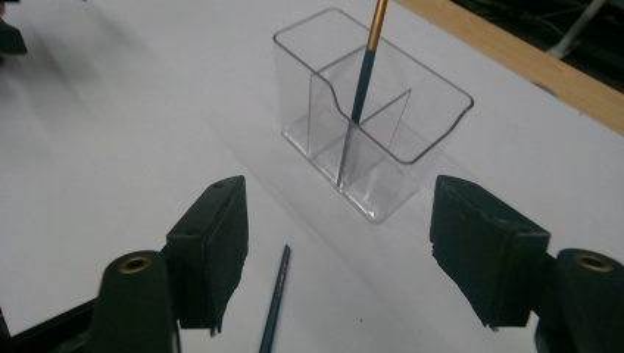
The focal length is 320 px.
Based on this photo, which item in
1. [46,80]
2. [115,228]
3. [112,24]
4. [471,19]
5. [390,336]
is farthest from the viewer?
[471,19]

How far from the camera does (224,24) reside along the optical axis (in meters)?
0.39

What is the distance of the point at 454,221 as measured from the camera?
8.7 centimetres

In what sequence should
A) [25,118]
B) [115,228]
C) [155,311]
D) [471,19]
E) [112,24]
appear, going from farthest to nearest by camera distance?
[471,19] → [112,24] → [25,118] → [115,228] → [155,311]

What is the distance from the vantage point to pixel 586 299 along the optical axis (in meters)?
0.06

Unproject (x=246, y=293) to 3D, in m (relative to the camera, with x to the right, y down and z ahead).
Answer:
(-0.046, 0.083, 0.227)

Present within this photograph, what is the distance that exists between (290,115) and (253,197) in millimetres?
75

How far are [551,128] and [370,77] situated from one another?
219 mm

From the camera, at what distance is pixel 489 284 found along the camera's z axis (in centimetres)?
7.3

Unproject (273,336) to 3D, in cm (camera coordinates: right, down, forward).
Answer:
(-2.6, 10.7, 21.2)

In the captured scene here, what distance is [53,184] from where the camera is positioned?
26.7cm

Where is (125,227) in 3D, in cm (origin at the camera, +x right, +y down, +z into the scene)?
(-14.6, 4.0, 25.0)

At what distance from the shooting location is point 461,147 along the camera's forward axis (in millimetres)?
303

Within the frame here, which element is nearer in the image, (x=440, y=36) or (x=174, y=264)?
(x=174, y=264)

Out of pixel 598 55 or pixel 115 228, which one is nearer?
pixel 115 228

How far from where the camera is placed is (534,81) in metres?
0.39

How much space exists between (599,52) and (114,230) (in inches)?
78.73

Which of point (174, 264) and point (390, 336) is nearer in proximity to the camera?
point (174, 264)

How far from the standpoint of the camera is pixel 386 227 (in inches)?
10.14

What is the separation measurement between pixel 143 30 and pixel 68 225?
25.2cm

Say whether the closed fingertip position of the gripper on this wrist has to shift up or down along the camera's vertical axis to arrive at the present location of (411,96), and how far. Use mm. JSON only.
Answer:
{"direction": "up", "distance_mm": 64}

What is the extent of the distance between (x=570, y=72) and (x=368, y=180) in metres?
0.36

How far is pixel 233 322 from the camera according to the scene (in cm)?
21.7

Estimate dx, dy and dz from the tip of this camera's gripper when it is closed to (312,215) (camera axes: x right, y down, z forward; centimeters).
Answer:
(-0.8, 2.5, 14.9)

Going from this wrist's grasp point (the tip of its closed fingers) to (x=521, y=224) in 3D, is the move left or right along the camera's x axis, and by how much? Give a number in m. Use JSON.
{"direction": "right", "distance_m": 0.037}

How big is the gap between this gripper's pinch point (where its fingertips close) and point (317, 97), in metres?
0.12

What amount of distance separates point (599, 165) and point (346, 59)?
10.54 inches
